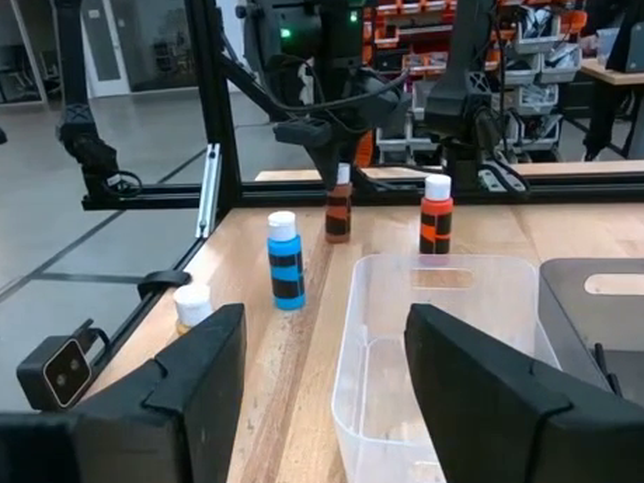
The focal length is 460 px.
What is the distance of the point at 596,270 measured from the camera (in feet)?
1.246

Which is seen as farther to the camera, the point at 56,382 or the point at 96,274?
the point at 96,274

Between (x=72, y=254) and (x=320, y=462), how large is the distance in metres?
2.820

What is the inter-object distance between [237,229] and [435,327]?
604 millimetres

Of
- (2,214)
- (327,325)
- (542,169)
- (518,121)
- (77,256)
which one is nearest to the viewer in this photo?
(327,325)

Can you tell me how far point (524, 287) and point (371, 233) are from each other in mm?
273

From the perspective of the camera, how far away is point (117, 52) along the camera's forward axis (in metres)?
4.948

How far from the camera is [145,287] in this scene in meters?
0.539

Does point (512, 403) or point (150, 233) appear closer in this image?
point (512, 403)

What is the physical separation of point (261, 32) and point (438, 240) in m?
0.297

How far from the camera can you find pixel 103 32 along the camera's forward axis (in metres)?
4.867

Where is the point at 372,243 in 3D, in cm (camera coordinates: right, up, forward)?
(6.5, -0.3, 61.1)

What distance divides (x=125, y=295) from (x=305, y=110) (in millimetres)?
2019

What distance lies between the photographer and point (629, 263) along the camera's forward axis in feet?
1.236

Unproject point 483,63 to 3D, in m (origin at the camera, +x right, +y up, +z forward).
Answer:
(0.213, 0.236, 0.626)

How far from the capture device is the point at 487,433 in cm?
7.4

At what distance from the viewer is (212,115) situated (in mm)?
677

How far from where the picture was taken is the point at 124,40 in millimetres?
4919

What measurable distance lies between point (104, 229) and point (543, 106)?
265.3 cm

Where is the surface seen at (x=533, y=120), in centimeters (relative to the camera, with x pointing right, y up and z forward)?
(97.0, 56.0, 219.2)

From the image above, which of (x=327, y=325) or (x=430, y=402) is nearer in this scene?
(x=430, y=402)

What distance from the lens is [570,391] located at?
0.223 ft

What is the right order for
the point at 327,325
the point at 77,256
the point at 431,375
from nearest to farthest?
the point at 431,375 < the point at 327,325 < the point at 77,256
